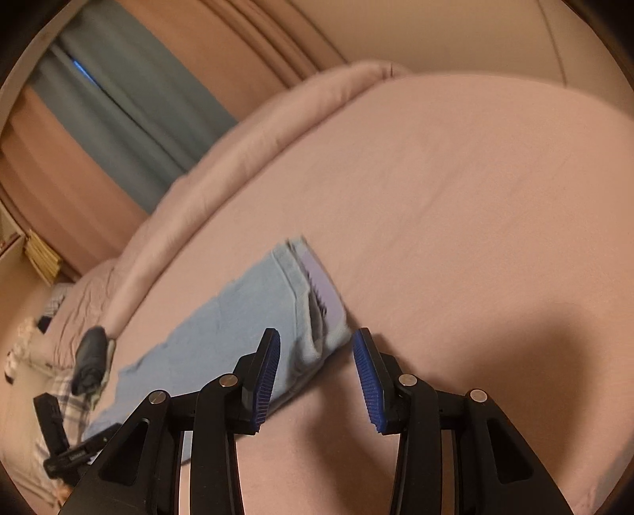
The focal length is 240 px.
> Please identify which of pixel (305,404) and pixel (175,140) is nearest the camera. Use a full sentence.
In this photo, of pixel (305,404) and pixel (175,140), the one closer to the camera is pixel (305,404).
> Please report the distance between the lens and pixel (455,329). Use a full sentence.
The distance between the lens and pixel (455,329) is 11.5 centimetres.
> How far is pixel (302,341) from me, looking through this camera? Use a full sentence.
The image puts pixel (302,341) at a depth of 16.3 centimetres.
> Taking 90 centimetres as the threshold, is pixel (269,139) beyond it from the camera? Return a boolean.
false
